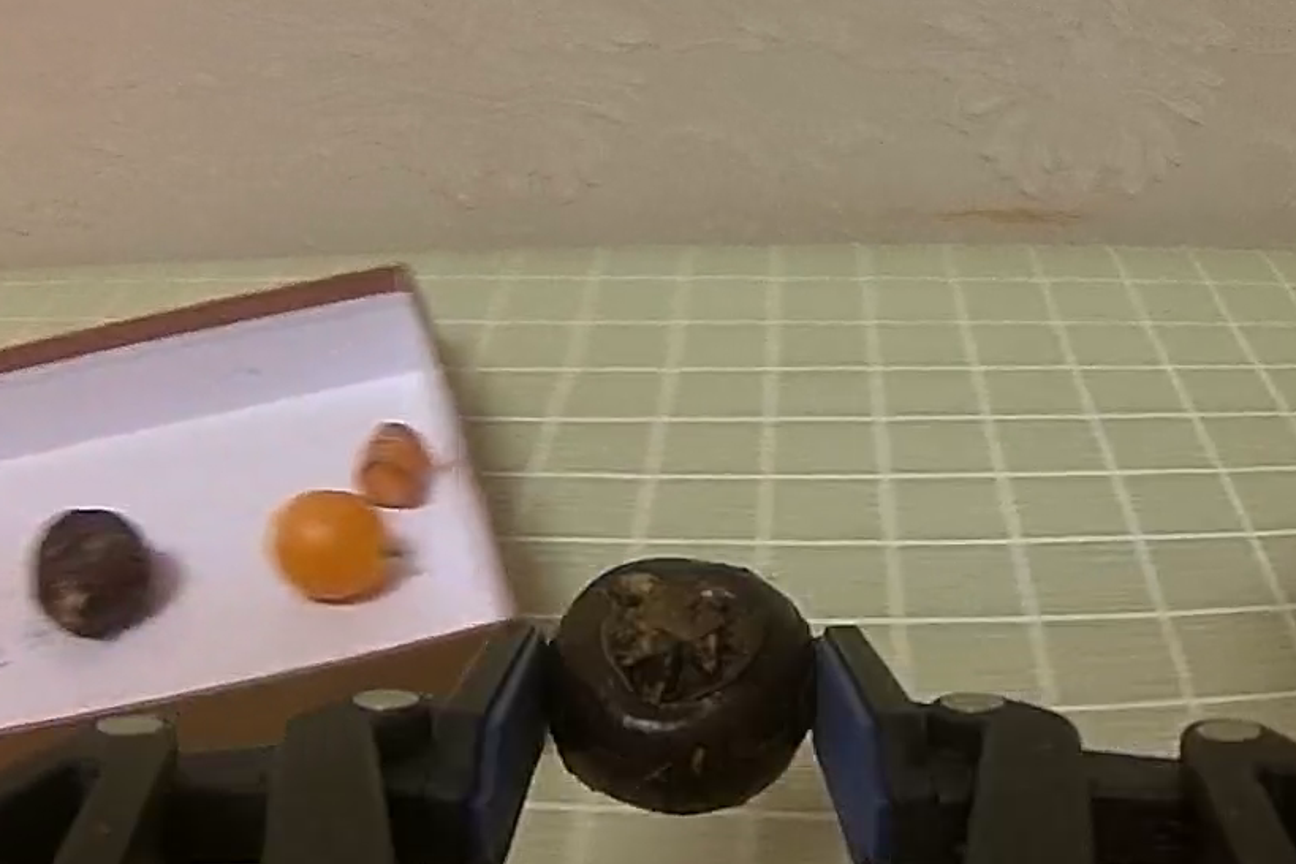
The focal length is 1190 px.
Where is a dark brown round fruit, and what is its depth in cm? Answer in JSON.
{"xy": [681, 681], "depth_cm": 14.0}
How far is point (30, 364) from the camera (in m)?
0.388
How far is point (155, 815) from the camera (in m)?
0.081
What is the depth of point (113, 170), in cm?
55.4
